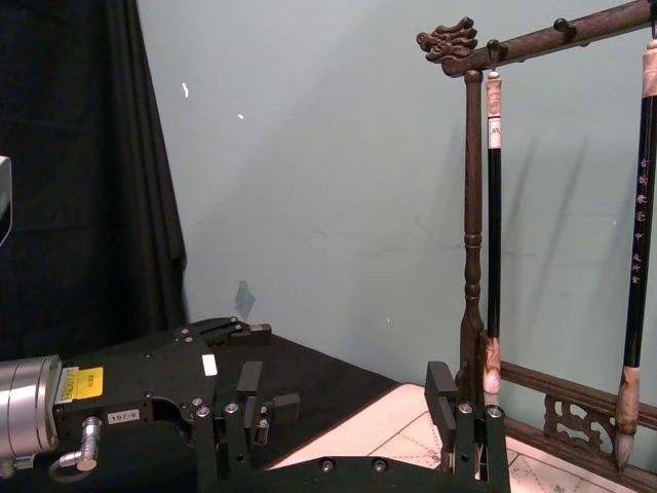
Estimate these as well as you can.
farther one between pixel (260, 234) and pixel (423, 290): pixel (260, 234)
farther item, pixel (345, 333) vs pixel (642, 20): pixel (345, 333)
pixel (125, 181) depth value (m): 0.824
depth at pixel (571, 251) (m): 0.355
range to pixel (467, 215) (m): 0.306
estimated 3D distance, pixel (423, 290) to pixel (345, 333) (m): 0.151
Euclidean distance pixel (571, 251) to pixel (642, 20) (m): 0.193
